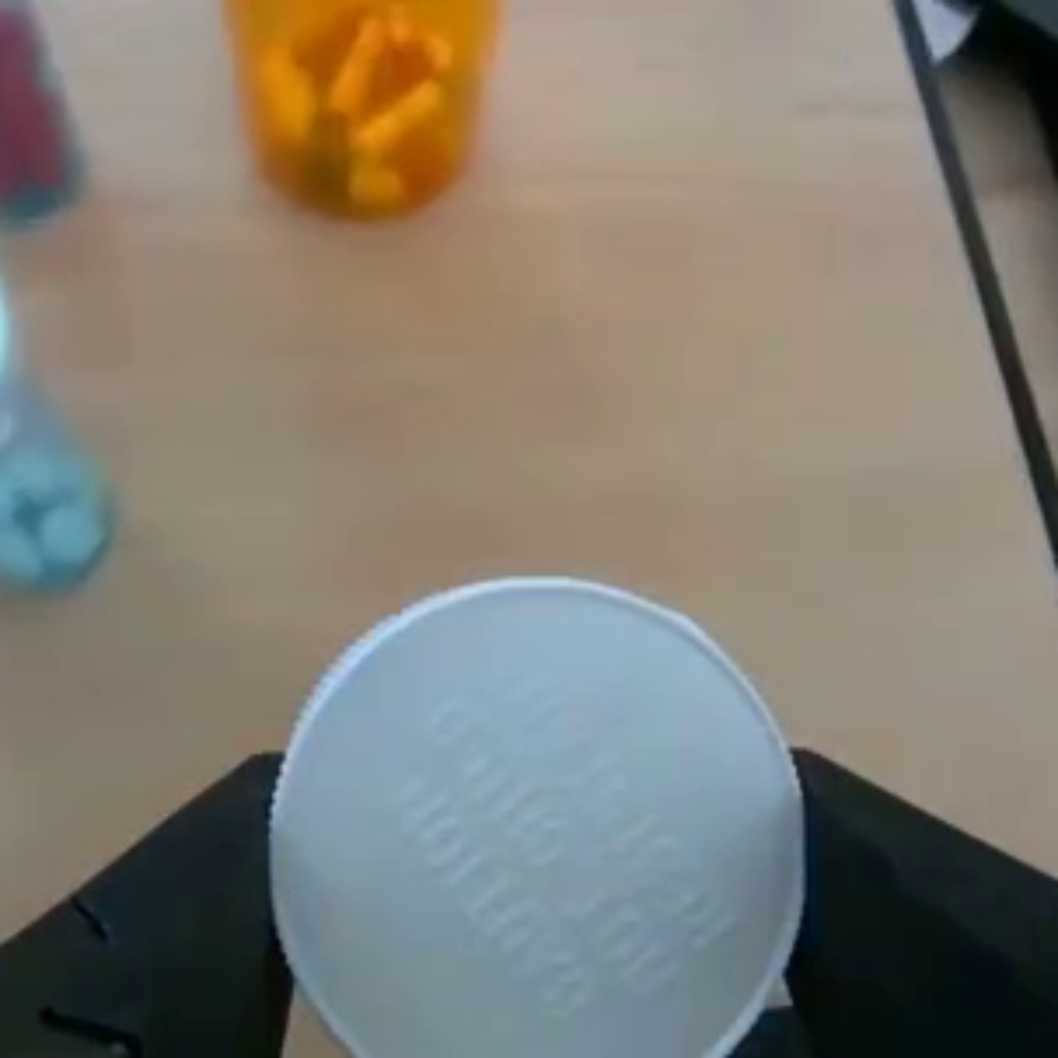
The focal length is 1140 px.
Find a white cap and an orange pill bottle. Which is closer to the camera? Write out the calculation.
White cap: at (539, 825), depth ≈ 9.2 cm
Orange pill bottle: at (361, 68), depth ≈ 15.9 cm
Compare the depths: 9.2 < 15.9
Closer: white cap
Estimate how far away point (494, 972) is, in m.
0.090
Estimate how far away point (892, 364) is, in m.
0.187
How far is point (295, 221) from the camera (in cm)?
18.3
